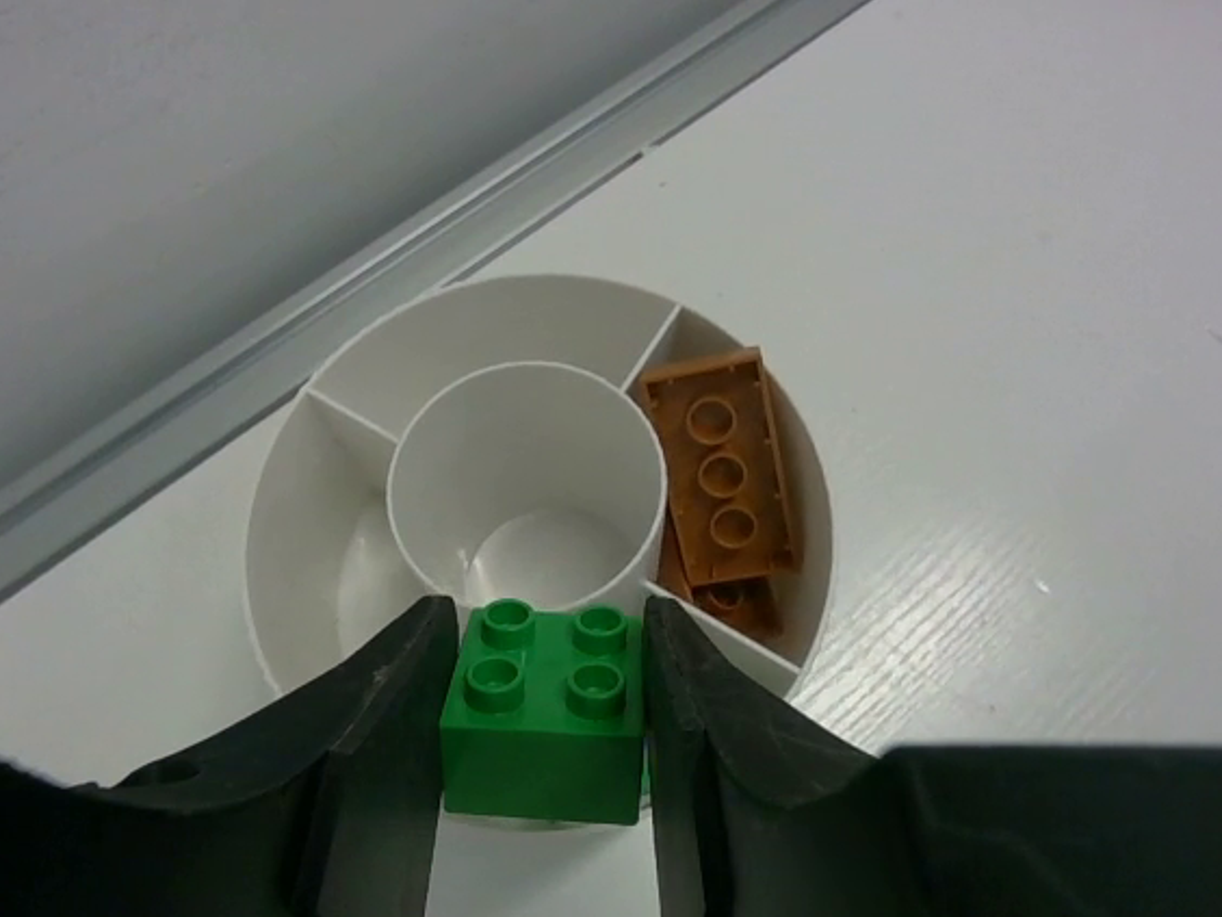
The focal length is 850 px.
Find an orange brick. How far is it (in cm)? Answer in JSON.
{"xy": [709, 408], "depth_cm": 22.2}
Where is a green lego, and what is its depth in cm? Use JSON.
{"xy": [544, 701], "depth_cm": 12.8}
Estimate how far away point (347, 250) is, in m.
0.394
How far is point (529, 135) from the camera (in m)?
0.416
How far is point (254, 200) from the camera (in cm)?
34.7
